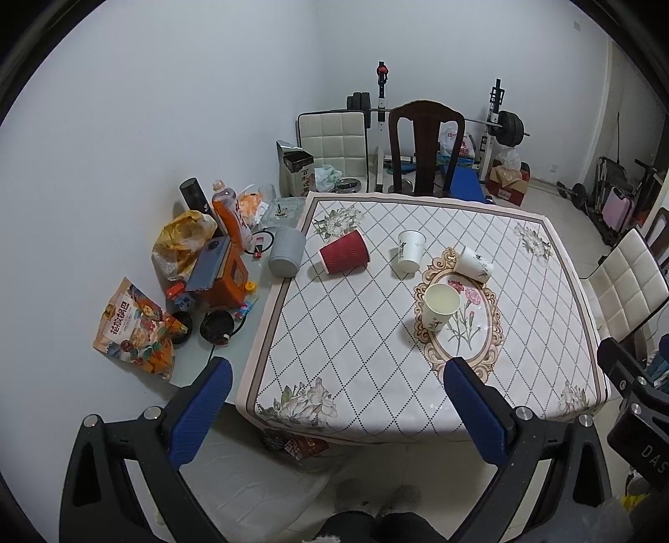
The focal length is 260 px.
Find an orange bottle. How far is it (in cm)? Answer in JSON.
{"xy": [227, 211], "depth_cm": 61.0}
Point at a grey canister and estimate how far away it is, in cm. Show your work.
Location: (287, 252)
Edges: (281, 278), (293, 227)
Span in the image = sqrt((293 - 281)^2 + (278 - 227)^2) = 52 px
True span: about 13.1 cm
Depth = focal length * true span / span in the image = 260 * 13.1 / 52 = 65.5 cm
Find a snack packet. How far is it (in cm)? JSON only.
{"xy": [135, 330], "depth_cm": 41.9}
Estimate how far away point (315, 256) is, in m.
0.689
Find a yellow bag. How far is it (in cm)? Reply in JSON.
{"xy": [184, 238], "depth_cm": 54.9}
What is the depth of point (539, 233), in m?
0.677
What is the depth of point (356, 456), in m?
0.953
